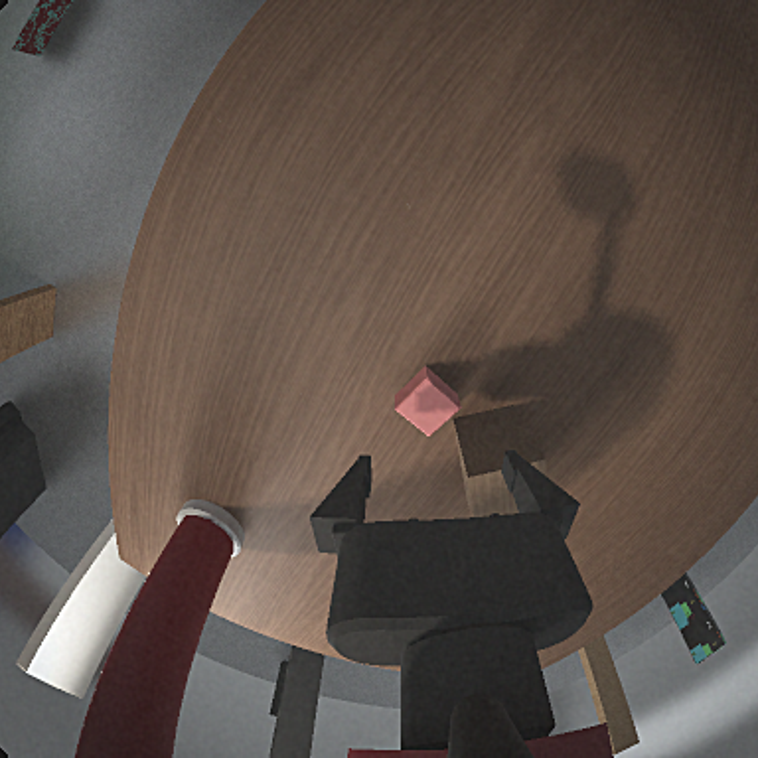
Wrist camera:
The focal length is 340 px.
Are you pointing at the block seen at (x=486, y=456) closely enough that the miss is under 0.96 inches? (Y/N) N
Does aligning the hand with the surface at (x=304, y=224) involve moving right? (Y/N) N
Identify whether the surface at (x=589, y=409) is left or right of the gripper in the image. Right
